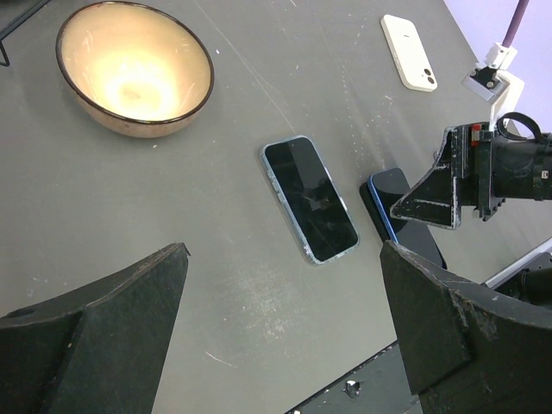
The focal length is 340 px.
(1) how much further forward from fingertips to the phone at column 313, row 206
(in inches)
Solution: That'd be 6.7 in.
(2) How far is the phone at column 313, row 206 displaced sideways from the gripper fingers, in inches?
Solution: 1.4 in right.
